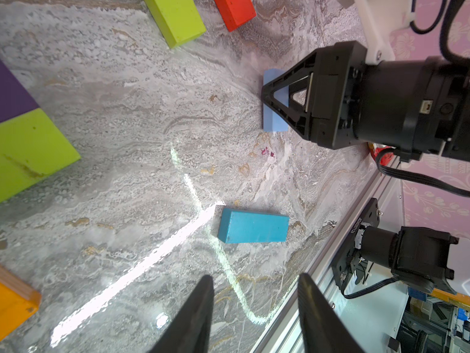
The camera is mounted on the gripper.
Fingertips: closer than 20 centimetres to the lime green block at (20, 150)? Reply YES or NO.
YES.

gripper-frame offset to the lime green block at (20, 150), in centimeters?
Move 12.0 centimetres left, 4.8 centimetres up and 3.4 centimetres forward.

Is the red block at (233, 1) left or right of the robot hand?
Easy: left.

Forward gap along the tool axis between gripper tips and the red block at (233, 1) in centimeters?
15.9 centimetres ahead.

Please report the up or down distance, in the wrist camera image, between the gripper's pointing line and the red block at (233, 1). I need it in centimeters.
Roughly 12.9 centimetres up.

